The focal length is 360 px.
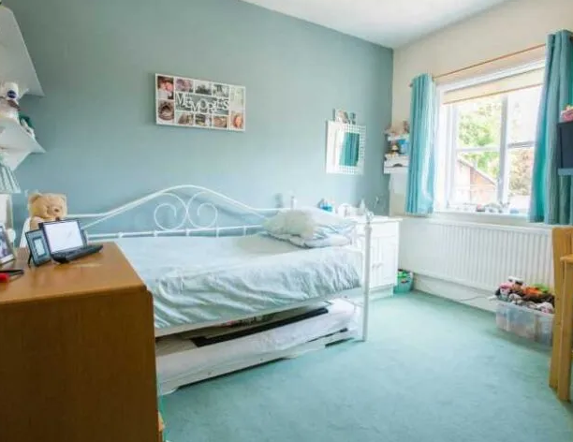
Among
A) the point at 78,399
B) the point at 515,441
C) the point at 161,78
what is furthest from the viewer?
the point at 161,78

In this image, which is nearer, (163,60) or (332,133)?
(163,60)

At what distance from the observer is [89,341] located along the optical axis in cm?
75

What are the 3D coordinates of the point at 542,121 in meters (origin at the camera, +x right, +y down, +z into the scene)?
(1.83, -0.71, 2.54)

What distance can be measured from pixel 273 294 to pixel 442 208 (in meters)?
2.28

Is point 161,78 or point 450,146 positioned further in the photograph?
point 450,146

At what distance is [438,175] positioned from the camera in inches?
135

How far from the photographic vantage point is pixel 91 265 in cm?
101

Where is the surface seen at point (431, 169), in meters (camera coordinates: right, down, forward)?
(1.37, -0.48, 3.38)

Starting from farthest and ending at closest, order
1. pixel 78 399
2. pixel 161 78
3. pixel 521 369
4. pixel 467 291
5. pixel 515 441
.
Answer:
pixel 467 291 > pixel 161 78 > pixel 521 369 > pixel 515 441 > pixel 78 399

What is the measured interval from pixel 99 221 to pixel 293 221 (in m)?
1.33

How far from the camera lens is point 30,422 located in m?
0.71

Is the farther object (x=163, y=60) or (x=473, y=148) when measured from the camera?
(x=473, y=148)

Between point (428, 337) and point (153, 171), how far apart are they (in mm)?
2293

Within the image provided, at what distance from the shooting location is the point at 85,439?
0.76 metres

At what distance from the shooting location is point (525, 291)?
101 inches

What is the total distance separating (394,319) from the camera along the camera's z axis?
9.20 ft

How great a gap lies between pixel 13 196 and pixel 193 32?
5.46 ft

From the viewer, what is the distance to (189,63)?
2679 millimetres

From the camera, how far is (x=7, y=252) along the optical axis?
1023mm

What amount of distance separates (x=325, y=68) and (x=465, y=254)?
2125 mm

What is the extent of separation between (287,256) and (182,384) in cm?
88

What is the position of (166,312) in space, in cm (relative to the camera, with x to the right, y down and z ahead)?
(-54, 41, 158)
